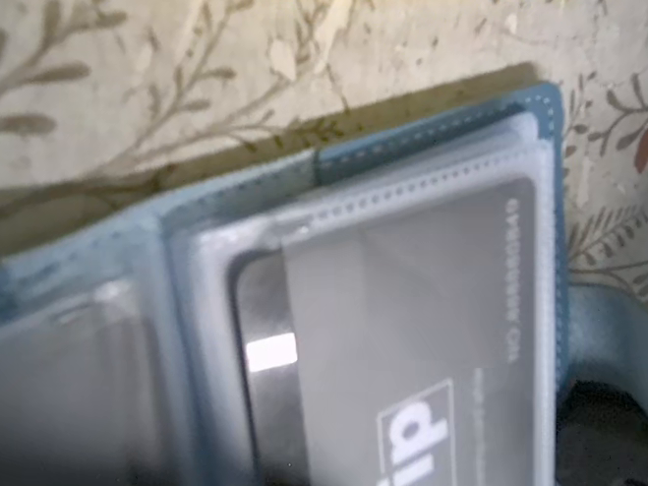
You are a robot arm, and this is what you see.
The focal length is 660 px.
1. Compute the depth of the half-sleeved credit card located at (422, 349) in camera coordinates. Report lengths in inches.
3.9
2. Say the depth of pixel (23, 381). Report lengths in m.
0.072
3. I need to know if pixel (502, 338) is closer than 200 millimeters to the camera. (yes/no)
Yes
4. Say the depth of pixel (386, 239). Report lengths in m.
0.093
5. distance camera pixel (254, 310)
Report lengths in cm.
8.2
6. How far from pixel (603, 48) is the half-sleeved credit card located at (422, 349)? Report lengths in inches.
3.1
